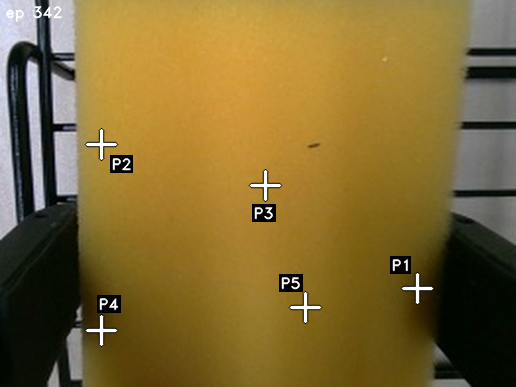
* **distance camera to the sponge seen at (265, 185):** 6.7 centimetres
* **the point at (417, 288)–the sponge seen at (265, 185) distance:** 3.3 centimetres
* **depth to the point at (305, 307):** 7.2 centimetres
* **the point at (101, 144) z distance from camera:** 6.5 centimetres
